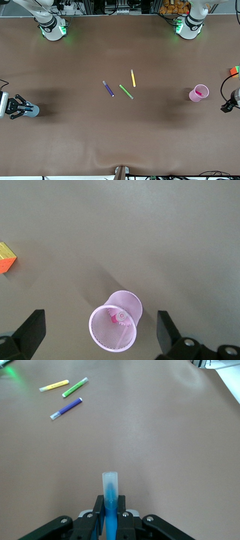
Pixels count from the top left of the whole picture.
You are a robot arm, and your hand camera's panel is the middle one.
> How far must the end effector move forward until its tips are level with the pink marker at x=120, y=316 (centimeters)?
25.5
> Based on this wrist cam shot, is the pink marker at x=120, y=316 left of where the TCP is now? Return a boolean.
False
